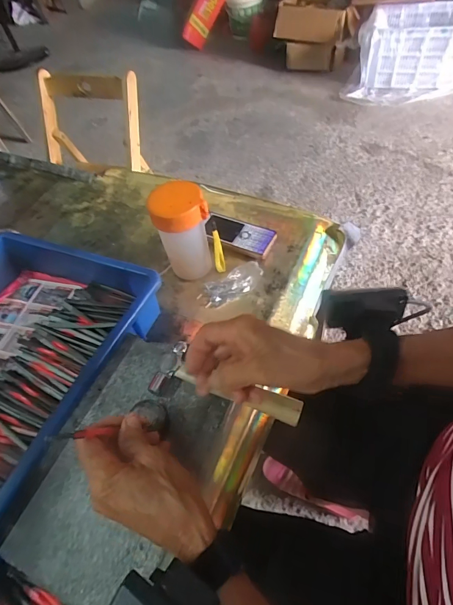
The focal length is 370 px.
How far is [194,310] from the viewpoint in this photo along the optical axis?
0.51 metres

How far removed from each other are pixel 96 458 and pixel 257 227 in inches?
16.25

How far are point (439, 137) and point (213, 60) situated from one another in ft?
5.20

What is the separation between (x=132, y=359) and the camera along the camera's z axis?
412 mm

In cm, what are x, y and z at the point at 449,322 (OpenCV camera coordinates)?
(64.3, 5.7, 105.3)

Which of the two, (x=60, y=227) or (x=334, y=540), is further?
(x=60, y=227)

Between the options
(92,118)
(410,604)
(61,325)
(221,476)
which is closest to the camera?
(410,604)

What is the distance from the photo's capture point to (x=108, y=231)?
2.076ft

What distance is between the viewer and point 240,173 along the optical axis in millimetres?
1581

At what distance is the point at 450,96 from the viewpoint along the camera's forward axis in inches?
66.53

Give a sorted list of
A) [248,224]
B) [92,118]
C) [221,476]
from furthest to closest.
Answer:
1. [92,118]
2. [248,224]
3. [221,476]

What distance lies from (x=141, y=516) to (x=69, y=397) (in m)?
0.19

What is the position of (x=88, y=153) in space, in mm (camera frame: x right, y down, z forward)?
(-762, -819, 2014)

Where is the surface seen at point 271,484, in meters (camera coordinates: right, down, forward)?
(0.106, 0.429, 0.862)

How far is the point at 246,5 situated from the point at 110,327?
8.616ft

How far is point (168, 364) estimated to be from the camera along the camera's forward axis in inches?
14.85

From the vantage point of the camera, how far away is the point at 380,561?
0.40 meters

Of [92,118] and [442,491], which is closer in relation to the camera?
[442,491]

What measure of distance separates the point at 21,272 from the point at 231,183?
114.4 cm

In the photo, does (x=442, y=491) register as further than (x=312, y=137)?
No

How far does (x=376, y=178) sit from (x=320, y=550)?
141.1 centimetres

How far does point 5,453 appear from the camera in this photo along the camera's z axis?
38.0cm

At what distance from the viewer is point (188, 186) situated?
0.46m
